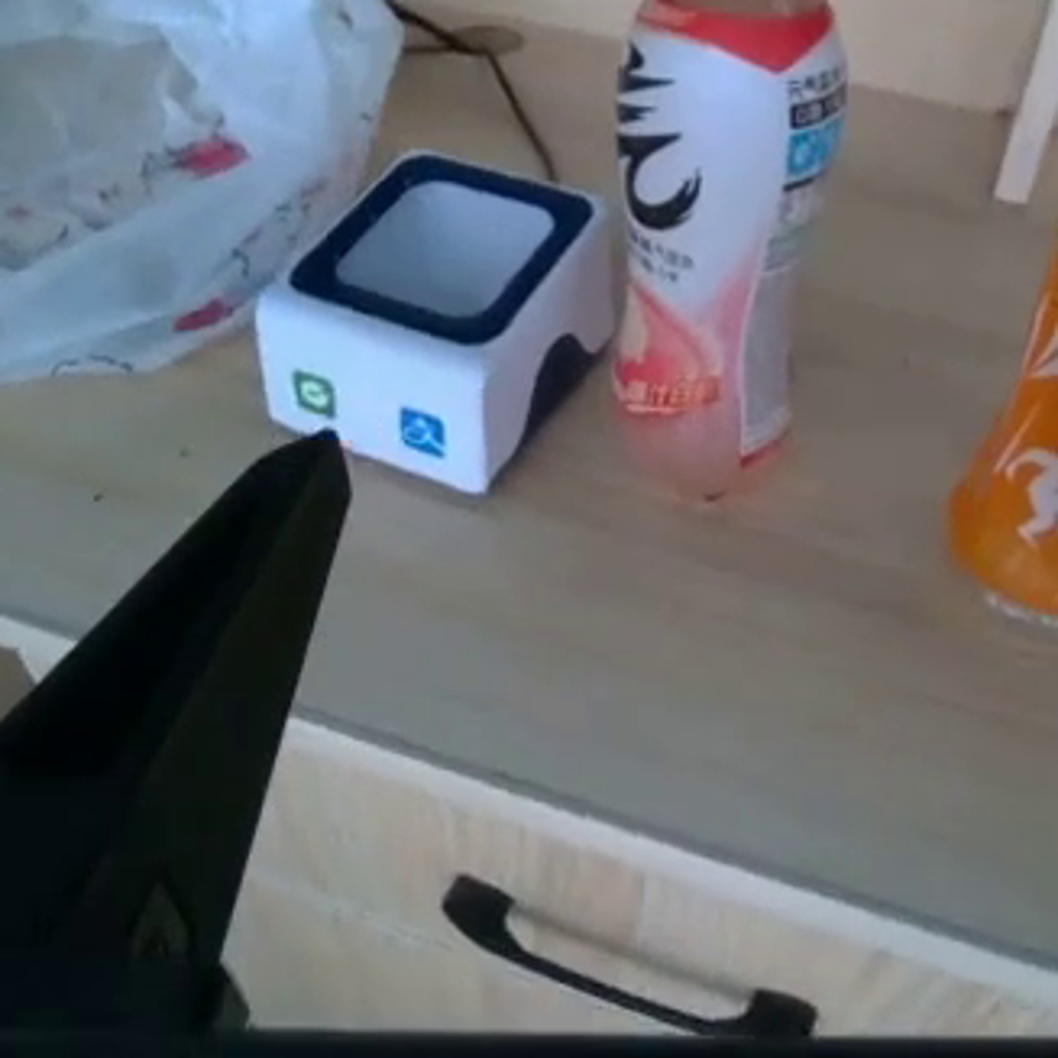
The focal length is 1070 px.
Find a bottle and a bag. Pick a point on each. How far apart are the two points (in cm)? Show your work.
Bottle: at (736, 63), depth ≈ 27.5 cm
Bag: at (17, 147), depth ≈ 54.7 cm
Gap across the image ≈ 36.8 cm
Depth gap = 54.7 − 27.5 = 27.2 cm
Total distance = √(gap across the image² + depth gap²) = √(36.8² + 27.2²) = 45.8 cm
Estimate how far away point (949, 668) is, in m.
0.355
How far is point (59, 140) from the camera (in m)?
0.555
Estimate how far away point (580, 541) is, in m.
0.383
